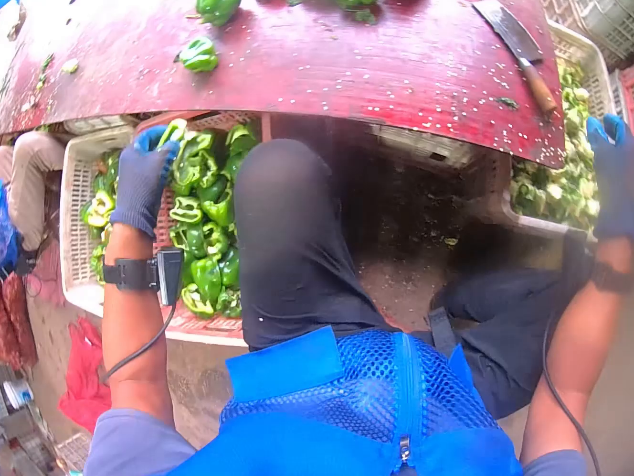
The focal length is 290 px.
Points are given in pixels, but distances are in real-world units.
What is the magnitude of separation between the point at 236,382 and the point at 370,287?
0.473 meters

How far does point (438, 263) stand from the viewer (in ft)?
2.396

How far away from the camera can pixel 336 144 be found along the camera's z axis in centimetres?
67.5

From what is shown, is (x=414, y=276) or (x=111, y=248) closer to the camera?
(x=111, y=248)

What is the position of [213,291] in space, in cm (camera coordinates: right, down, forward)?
(-24.5, 13.0, 66.6)

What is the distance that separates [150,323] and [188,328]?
0.343 metres

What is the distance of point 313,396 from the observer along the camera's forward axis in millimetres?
306

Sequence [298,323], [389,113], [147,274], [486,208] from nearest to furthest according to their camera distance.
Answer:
[147,274] < [298,323] < [389,113] < [486,208]

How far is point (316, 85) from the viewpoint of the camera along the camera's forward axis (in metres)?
0.422

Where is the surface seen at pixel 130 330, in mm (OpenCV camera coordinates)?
(-213, 109, 278)

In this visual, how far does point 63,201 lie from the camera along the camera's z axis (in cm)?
65.0

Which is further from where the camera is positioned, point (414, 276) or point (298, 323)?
point (414, 276)

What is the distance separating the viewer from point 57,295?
1016 mm

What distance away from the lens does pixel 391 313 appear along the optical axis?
74.5 cm

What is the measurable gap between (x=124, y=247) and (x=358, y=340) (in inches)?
11.34

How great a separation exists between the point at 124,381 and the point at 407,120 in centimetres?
51.4

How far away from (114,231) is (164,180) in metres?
0.086

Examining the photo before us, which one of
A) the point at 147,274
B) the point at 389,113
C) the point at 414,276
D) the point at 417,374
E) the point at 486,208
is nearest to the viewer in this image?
the point at 417,374

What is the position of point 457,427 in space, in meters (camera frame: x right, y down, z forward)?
(0.120, 0.158, 0.187)

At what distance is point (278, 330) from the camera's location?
0.356m

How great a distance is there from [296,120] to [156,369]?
57.1 cm

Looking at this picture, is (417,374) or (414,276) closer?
(417,374)

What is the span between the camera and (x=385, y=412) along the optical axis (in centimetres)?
23.9
